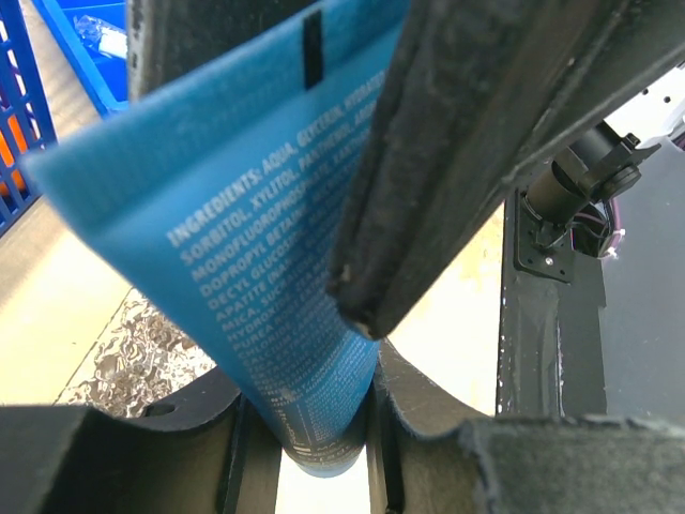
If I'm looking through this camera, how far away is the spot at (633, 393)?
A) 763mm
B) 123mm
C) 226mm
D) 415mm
D
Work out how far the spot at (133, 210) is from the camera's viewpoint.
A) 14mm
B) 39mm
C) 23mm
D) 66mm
B
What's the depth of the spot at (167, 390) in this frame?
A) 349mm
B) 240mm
B
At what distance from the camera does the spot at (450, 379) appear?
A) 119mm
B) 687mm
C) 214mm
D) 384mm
D
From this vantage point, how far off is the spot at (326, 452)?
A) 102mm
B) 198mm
A
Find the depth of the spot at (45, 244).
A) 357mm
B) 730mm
A
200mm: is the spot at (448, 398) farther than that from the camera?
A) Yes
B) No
B
